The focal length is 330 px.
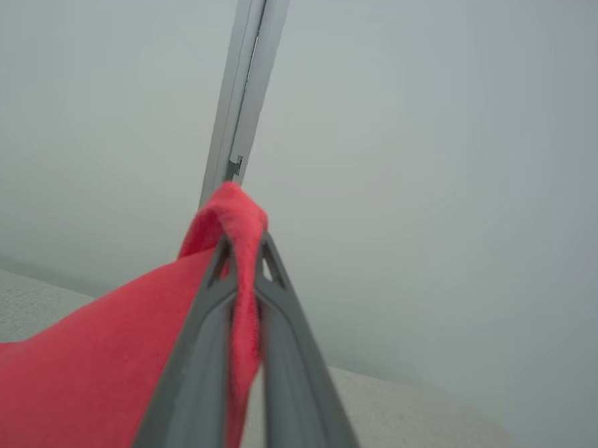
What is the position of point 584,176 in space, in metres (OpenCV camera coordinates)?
(0.435, -0.074, 0.554)

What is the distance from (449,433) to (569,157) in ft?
1.446

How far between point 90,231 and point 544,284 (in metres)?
0.848

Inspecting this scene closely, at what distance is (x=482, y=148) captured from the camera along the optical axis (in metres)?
0.542

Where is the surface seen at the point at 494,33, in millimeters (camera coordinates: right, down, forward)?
(267, -262, 480)

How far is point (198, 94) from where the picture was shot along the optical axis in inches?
19.92

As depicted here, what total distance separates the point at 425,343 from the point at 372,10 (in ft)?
1.978

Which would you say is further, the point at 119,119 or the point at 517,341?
the point at 517,341

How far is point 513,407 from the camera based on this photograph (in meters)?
0.760

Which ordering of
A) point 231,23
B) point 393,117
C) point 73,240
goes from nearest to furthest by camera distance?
point 231,23, point 393,117, point 73,240

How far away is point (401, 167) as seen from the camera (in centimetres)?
55.6

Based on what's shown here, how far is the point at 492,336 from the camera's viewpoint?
0.684 meters

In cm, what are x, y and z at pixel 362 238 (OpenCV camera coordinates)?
(11.0, 2.5, 60.9)

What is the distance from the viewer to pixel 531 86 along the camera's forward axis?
50.6cm

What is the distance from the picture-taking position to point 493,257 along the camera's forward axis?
0.616 m

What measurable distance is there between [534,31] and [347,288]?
0.479 metres

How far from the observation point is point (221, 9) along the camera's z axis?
1.504 ft

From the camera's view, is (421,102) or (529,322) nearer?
(421,102)

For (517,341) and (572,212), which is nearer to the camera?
(572,212)

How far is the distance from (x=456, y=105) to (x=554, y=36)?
145 mm

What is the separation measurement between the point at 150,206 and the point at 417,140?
18.51 inches

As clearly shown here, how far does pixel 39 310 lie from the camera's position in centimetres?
32.8

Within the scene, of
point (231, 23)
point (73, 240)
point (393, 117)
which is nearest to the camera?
point (231, 23)
